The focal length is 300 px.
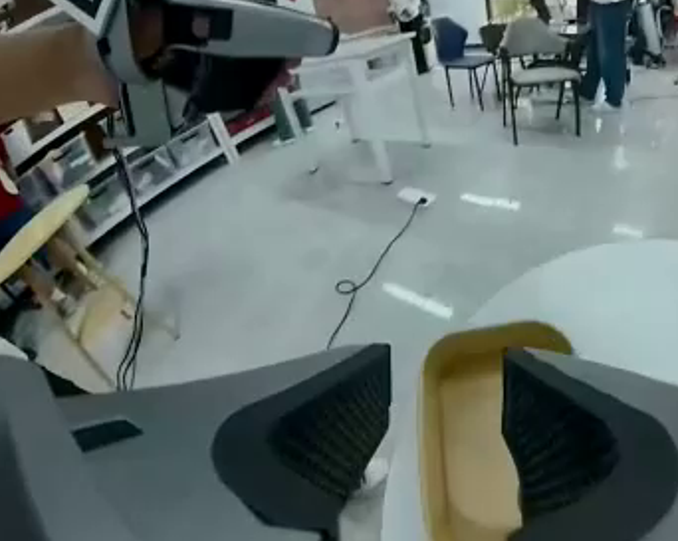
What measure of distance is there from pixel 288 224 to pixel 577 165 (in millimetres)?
1716

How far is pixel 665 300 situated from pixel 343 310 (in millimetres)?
1089

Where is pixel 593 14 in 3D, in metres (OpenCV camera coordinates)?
(1.591, -1.713, 1.040)

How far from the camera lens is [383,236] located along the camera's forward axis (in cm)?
143.1

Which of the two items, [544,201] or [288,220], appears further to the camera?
[288,220]

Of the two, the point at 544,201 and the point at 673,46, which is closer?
the point at 544,201

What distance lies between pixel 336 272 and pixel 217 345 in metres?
0.610

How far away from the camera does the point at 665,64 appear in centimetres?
160.7

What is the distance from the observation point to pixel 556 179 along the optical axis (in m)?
1.215

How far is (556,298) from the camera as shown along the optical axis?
26.5cm

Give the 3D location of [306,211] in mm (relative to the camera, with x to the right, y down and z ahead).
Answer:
(-204, -350, 1848)

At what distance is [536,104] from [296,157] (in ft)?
7.005

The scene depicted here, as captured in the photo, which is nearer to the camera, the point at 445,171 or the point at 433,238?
the point at 433,238

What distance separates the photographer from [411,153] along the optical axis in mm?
1906

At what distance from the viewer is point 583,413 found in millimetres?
63

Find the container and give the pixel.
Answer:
(464,470)

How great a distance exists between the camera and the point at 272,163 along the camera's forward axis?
2.629 meters

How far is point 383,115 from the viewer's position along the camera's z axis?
2613mm
